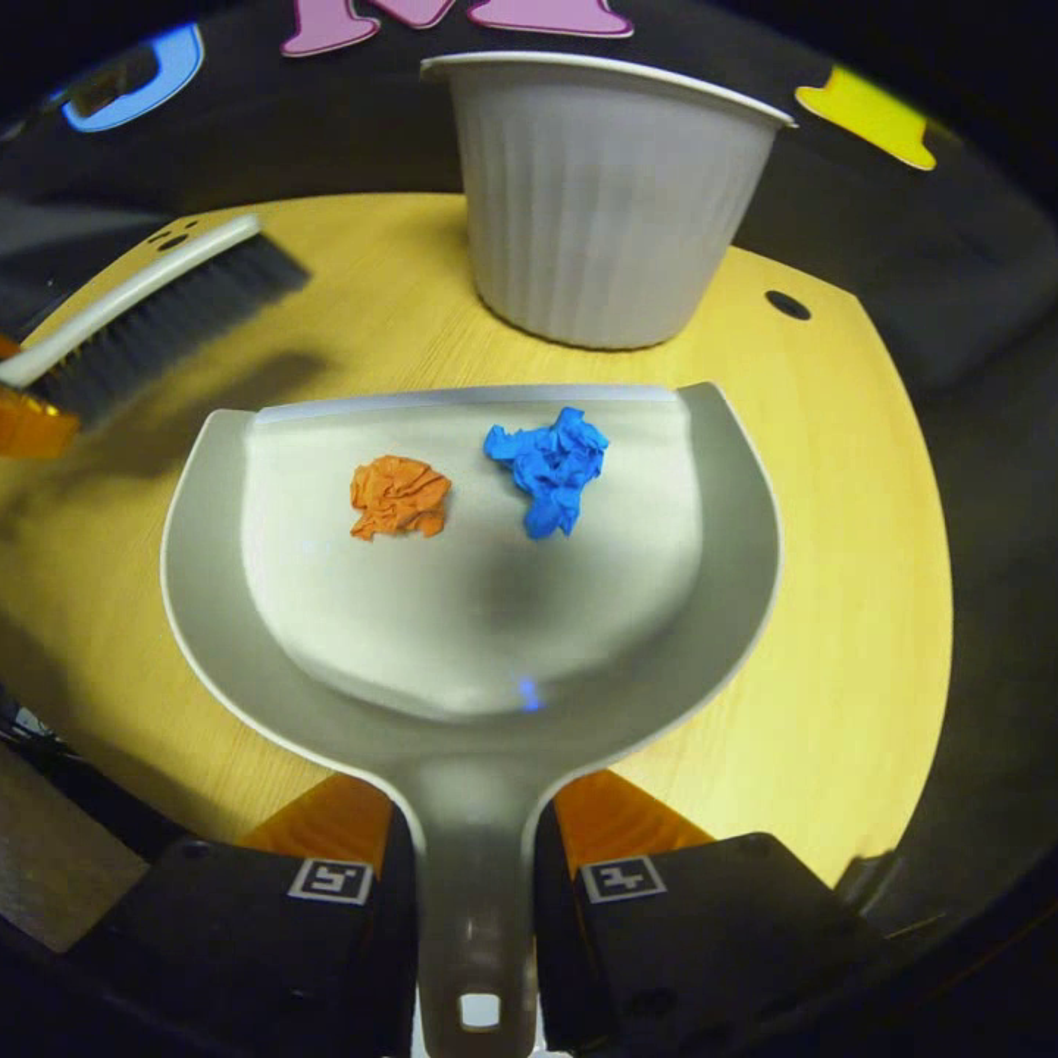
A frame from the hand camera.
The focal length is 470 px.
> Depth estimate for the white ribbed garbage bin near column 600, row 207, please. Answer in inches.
6.1 inches
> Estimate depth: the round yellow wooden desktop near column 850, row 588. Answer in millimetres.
184 millimetres
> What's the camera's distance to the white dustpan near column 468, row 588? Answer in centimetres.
17.1 centimetres
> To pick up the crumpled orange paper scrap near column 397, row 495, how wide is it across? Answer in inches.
1.6 inches
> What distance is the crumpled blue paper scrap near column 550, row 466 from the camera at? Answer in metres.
0.174 metres
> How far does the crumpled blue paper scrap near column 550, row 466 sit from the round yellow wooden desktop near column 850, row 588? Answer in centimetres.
17.6 centimetres
